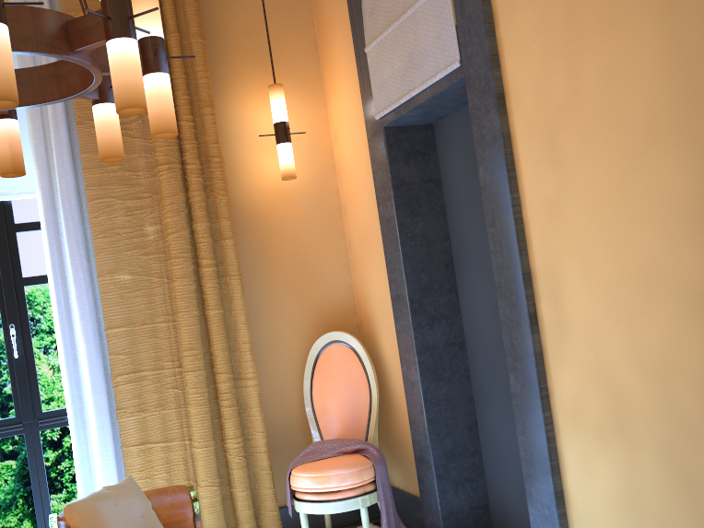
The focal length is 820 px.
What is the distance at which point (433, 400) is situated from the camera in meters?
4.14

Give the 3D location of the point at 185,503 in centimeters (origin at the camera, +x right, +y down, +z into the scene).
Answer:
(-73, 106, 357)

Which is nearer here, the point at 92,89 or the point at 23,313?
the point at 92,89

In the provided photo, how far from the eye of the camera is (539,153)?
119 inches

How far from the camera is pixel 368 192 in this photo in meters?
4.54

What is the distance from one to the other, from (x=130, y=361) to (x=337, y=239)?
4.64 feet

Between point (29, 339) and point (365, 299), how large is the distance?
1.88 m

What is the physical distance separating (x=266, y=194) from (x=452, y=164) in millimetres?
1190

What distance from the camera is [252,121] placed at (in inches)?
188

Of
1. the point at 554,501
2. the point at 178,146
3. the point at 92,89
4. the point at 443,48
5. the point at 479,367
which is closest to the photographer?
the point at 92,89

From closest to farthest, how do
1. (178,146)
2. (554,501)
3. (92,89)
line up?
(92,89)
(554,501)
(178,146)

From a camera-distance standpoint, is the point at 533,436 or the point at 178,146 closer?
the point at 533,436

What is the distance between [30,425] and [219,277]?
1.31 metres

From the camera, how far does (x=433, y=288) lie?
165 inches

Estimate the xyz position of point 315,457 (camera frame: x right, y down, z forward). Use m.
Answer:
(-0.19, 1.01, 4.24)

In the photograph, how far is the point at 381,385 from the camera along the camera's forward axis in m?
4.71

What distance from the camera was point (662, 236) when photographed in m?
2.48

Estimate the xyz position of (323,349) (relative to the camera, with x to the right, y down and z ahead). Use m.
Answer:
(-0.16, 0.49, 4.66)

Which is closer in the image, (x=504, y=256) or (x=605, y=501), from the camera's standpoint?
(x=605, y=501)

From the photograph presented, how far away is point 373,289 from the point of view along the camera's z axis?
4641 mm

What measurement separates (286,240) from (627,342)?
8.17 feet

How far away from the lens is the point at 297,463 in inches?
167

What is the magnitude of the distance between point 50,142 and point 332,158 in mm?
1596
